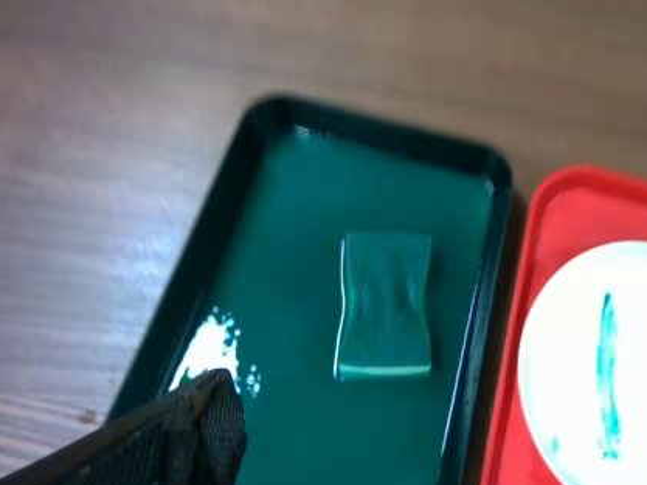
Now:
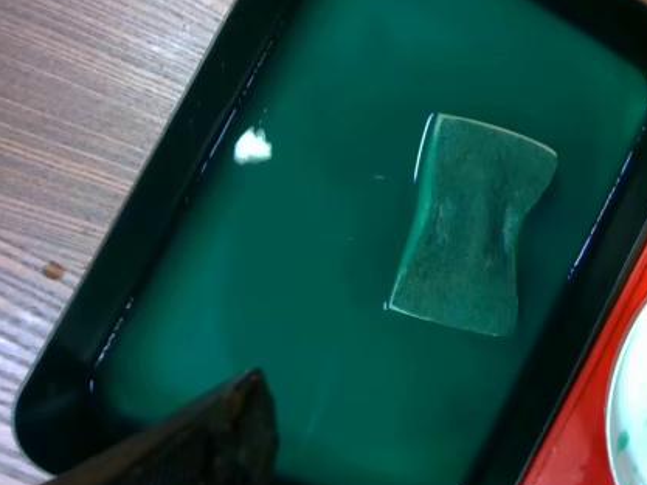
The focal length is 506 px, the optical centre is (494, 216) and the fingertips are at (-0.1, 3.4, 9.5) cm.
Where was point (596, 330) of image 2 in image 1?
[493, 349]
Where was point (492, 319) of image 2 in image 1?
[413, 354]
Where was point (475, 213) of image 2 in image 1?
[384, 289]
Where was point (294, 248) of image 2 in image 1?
[265, 350]
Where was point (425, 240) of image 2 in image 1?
[356, 317]
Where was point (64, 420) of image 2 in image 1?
out of view
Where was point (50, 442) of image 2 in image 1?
out of view
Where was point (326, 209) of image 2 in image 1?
[284, 319]
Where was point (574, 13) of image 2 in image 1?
[422, 156]
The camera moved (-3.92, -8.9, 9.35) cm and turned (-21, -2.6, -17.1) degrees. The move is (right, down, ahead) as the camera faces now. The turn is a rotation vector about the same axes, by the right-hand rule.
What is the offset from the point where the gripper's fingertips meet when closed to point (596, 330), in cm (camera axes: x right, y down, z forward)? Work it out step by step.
Match in image 1: (493, 349)
Lens distortion: small
Corrected for the turn = (493, 349) rotated by (21, 2.6, 17.1) degrees = (505, 160)
Parallax in y = 160 - 330 = -170 px
Pixels from centre = 160 - 216 = -56 px
Depth = (focal length * move down - pixels from centre * move ahead) / parallax = (506 * (-8.9) - (-56) * 9.35) / (-170) = (-4503.4 - (-523.6)) / (-170) = -3979.8 / (-170) = 23.4 cm
Right of the camera = (x - centre x) * depth / focal length = (596 - 494) * 23.4 / 506 = 4.7 cm
Down from the camera = (y - centre y) * depth / focal length = (330 - 216) * 23.4 / 506 = 5.3 cm
From the fingertips = (right, down, depth) - fingertips = (4.7, 5.3, 23.4) - (-0.1, 3.4, 9.5) = (4.8, 1.9, 13.9) cm
Between the fingers? no
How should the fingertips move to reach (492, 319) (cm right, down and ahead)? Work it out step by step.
Match in image 1: (413, 354)
Lens distortion: small
Corrected for the turn = (413, 354) rotated by (21, 2.6, 17.1) degrees = (429, 142)
Parallax in y = 142 - 319 = -177 px
Pixels from centre = 142 - 216 = -74 px
Depth = (focal length * move down - pixels from centre * move ahead) / parallax = (506 * (-8.9) - (-74) * 9.35) / (-177) = (-4503.4 - (-691.9)) / (-177) = -3811.5 / (-177) = 21.5 cm
Right of the camera = (x - centre x) * depth / focal length = (492 - 494) * 21.5 / 506 = -0.1 cm
Down from the camera = (y - centre y) * depth / focal length = (319 - 216) * 21.5 / 506 = 4.4 cm
From the fingertips = (right, down, depth) - fingertips = (-0.1, 4.4, 21.5) - (-0.1, 3.4, 9.5) = (0.0, 1.0, 12.0) cm
Between the fingers? no
